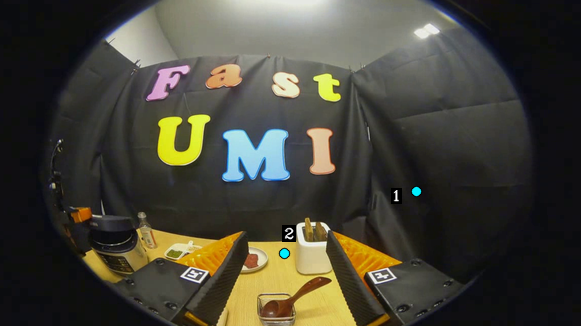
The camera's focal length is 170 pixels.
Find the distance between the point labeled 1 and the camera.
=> about 601 mm
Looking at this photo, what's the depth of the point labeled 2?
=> about 589 mm
